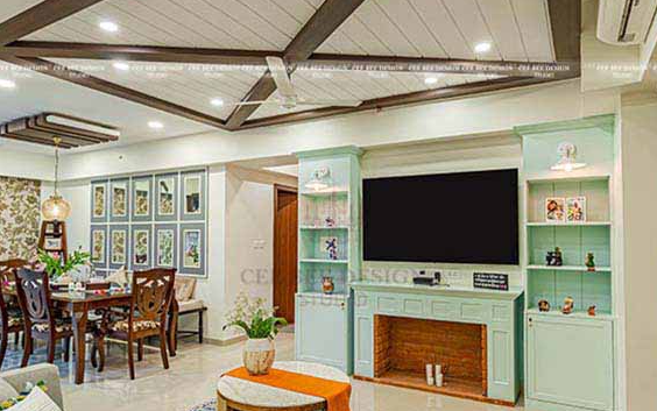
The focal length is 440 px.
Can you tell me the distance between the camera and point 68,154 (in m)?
7.39

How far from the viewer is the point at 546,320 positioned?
11.6 feet

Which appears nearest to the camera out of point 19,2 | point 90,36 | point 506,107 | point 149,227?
point 19,2

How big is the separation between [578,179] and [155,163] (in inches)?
207

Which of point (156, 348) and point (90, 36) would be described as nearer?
point (90, 36)

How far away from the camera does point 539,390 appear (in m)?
3.51

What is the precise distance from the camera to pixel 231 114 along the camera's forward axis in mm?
5180

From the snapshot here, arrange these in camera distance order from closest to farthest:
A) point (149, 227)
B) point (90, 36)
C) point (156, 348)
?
1. point (90, 36)
2. point (156, 348)
3. point (149, 227)

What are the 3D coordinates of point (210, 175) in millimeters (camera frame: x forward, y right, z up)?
(6076, -1596, 393)

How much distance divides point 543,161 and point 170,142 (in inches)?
186

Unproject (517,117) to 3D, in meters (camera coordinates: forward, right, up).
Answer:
(3.88, 1.63, 0.75)

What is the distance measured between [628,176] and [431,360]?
244 cm

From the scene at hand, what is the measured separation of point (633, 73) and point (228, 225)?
4638 millimetres

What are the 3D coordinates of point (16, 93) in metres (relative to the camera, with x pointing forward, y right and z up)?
(4.48, -3.04, 1.08)

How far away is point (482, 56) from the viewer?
11.4 ft

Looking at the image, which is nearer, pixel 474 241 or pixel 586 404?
pixel 586 404

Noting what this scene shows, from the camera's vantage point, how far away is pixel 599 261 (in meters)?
3.70

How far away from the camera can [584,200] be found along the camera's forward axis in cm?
375

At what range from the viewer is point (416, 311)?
410 cm

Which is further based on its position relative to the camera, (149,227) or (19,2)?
(149,227)

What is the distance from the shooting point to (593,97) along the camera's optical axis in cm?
339

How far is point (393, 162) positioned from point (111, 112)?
3.16 metres

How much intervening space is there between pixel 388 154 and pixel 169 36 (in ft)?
8.05
